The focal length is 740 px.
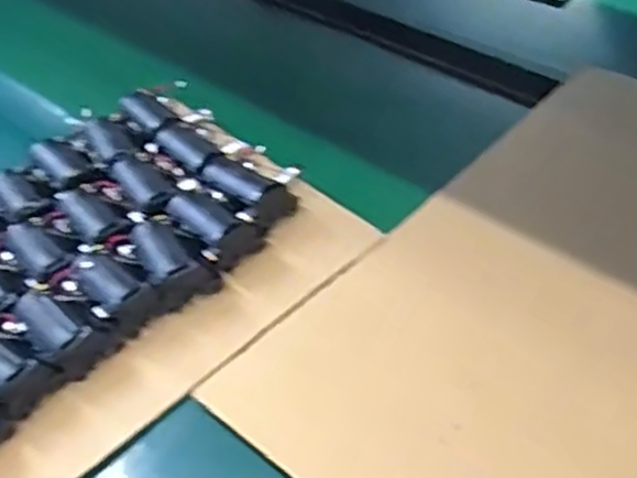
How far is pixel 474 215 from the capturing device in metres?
0.616

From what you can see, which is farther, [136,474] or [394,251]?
[394,251]

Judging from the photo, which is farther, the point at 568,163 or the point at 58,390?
the point at 568,163

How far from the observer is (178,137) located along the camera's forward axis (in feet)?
2.149

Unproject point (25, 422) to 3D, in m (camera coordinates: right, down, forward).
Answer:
(-0.201, 0.127, 0.516)

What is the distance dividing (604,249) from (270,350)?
0.278 m

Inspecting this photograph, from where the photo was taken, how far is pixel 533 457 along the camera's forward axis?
46.1cm

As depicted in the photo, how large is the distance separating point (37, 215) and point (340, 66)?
3.138 ft

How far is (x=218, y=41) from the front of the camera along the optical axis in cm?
152.2

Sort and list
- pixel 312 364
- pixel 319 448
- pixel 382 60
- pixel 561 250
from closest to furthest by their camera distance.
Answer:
pixel 319 448 < pixel 312 364 < pixel 561 250 < pixel 382 60

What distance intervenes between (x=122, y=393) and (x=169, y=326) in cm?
6.2

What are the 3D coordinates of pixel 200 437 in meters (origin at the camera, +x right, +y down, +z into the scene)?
(-0.078, 0.133, 0.494)

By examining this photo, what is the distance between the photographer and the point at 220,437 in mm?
492

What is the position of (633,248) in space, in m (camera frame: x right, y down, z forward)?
(0.250, 0.007, 0.575)

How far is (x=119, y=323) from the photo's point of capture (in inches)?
21.70

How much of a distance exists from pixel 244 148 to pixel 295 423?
0.286 metres

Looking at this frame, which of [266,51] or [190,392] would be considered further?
[266,51]

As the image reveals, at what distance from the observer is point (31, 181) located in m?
0.655

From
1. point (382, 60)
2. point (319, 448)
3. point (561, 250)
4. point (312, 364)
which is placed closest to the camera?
point (319, 448)

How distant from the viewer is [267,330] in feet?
1.783

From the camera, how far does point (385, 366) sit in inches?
20.54

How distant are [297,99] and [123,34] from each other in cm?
35.9

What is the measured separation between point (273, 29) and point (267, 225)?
0.988m
